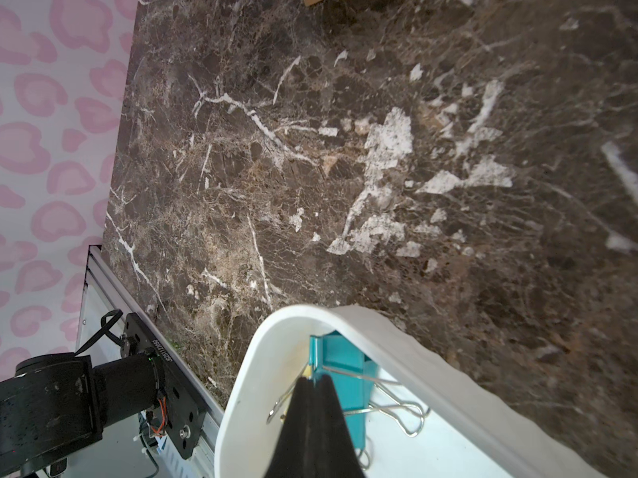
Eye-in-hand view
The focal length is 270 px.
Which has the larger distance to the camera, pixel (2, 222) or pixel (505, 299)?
Pixel (2, 222)
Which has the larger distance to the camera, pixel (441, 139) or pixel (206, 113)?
Pixel (206, 113)
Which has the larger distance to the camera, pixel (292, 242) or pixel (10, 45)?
Pixel (10, 45)
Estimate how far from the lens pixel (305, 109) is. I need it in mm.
Roughly 222 mm
